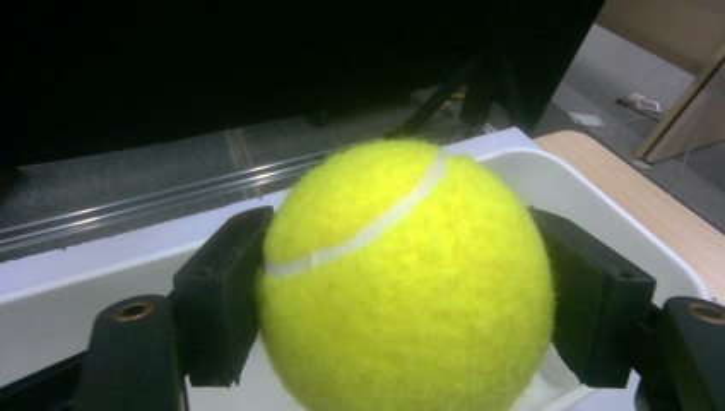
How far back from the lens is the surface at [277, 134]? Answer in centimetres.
134.0 centimetres.

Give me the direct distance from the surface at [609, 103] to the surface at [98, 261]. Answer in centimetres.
198.5 centimetres.

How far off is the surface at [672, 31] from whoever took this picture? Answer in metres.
1.219 metres.

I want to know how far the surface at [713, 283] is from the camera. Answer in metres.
0.278 metres.

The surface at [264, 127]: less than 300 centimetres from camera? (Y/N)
Y.

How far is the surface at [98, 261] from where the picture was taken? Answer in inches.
8.6 inches.

